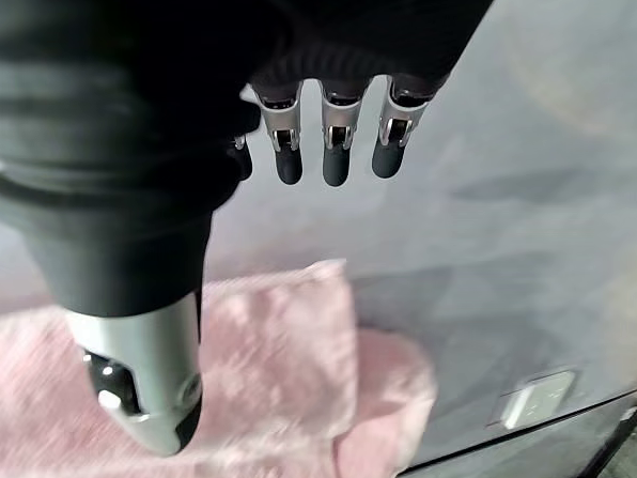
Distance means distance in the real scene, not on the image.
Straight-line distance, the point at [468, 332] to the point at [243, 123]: 395 mm.
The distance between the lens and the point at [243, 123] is 68 mm.
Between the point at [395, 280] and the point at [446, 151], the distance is 119 mm.
